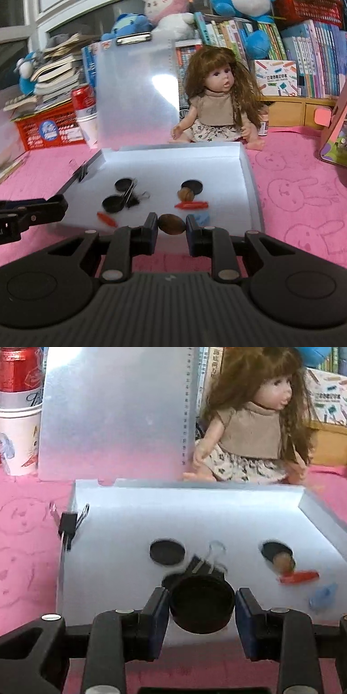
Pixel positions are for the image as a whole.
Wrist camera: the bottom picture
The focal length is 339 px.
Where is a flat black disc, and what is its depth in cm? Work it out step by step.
Pixel: (166, 551)
Edges: (149, 553), (185, 553)
Apparent size = 185 − 149 = 36 px
Physical size ≈ 3.3 cm
Depth = focal length × physical size ÷ apparent size = 339 × 3.3 ÷ 36 = 31.1 cm
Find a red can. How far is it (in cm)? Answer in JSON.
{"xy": [18, 369], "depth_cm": 34.0}
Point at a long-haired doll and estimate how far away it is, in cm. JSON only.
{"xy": [253, 420], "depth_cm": 47.8}
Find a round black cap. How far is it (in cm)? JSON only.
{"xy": [201, 609], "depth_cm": 16.4}
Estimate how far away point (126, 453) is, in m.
0.45
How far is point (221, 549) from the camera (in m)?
0.34
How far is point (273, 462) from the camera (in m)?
0.52
